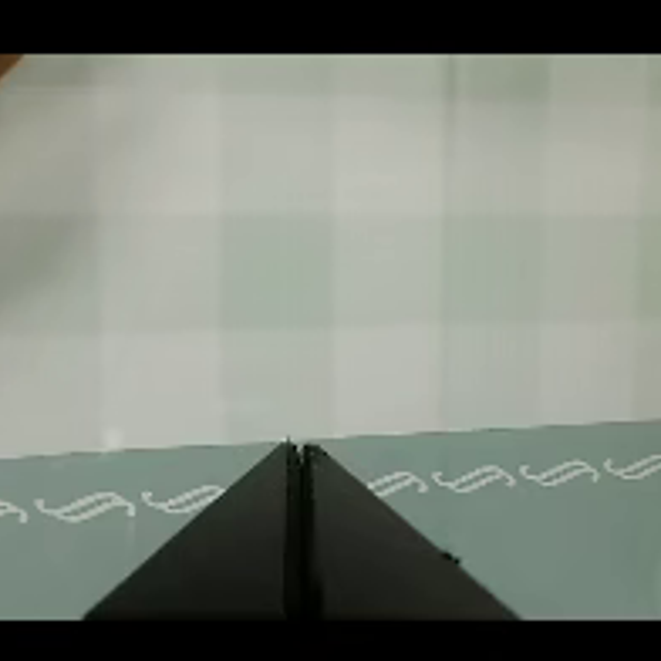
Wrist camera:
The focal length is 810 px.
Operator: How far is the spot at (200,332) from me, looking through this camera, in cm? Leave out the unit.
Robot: 27.6
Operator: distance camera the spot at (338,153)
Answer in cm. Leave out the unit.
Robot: 28.4
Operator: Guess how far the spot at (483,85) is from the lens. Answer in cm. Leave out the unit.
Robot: 29.4
